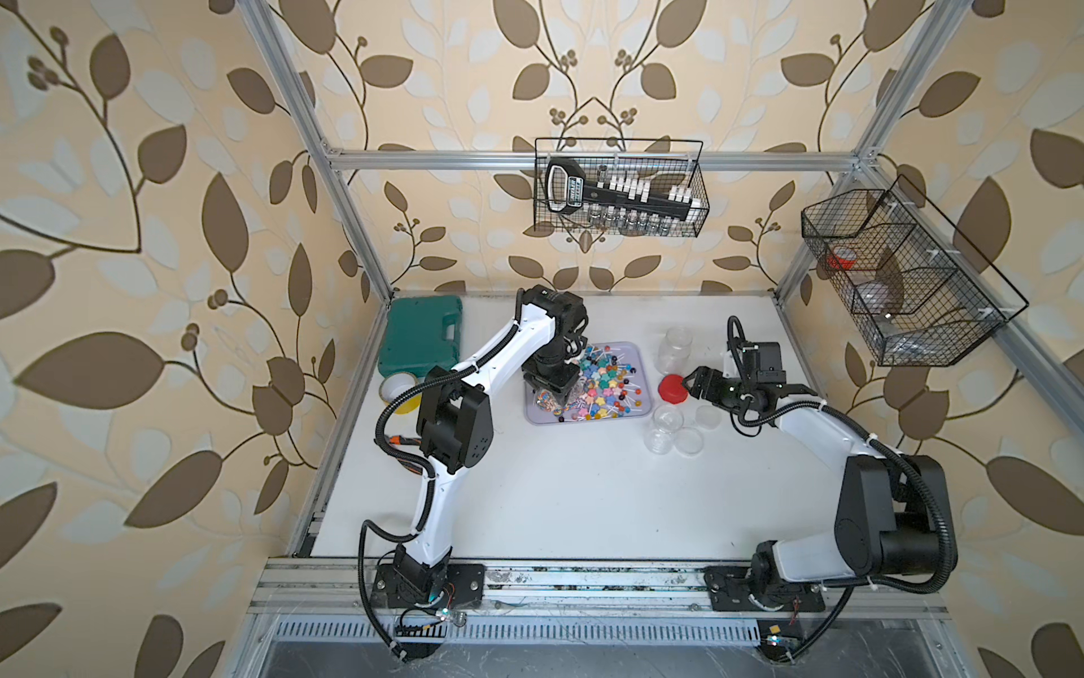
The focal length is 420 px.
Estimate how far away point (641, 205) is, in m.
0.848
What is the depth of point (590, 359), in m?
1.068
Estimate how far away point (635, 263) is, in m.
1.171
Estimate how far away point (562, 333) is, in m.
0.697
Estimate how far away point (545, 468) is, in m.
0.902
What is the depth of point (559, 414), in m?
0.974
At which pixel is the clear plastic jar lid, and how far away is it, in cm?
(688, 440), 95.0 cm
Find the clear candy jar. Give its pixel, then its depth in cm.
(674, 350), 97.5 cm
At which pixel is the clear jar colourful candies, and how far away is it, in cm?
(668, 419), 86.1 cm
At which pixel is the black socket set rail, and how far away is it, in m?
(567, 186), 0.867 m
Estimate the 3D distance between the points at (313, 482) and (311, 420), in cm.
15.2
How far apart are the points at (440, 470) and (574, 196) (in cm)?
60.3
